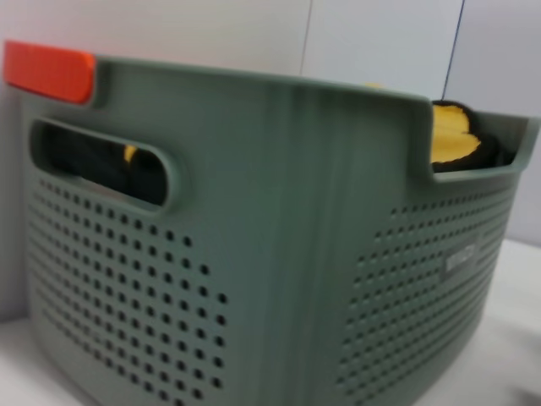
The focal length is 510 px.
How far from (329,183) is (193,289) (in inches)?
3.29

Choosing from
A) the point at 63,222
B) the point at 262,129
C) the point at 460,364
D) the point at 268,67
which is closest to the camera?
the point at 262,129

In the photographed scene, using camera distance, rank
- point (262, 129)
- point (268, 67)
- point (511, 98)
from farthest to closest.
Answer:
point (511, 98) > point (268, 67) > point (262, 129)

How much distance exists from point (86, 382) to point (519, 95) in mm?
760

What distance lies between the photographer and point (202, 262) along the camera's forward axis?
24.0 cm

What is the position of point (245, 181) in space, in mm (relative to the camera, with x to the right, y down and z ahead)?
(-8, -10, 217)

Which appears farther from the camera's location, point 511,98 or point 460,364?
point 511,98

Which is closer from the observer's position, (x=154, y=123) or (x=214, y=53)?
(x=154, y=123)

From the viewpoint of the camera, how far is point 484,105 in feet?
2.743

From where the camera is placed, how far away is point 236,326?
0.236 meters

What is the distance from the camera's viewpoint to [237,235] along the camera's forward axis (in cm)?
22.5

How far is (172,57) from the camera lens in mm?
447

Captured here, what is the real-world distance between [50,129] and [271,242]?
166mm

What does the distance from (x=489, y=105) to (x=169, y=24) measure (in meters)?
0.592

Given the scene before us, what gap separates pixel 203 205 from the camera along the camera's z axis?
0.233m

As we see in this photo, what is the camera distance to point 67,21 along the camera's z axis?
0.367 m

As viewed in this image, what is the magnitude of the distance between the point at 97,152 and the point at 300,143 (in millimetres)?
133

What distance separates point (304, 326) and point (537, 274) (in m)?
0.534

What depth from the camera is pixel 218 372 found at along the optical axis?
9.71 inches

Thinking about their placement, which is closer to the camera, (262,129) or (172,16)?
(262,129)

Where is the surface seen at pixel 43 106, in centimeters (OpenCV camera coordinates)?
(-12.5, -5.6, 29.4)

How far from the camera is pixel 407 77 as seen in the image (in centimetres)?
78.2

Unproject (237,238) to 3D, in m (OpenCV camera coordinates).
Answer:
(-0.012, 0.015, 0.225)
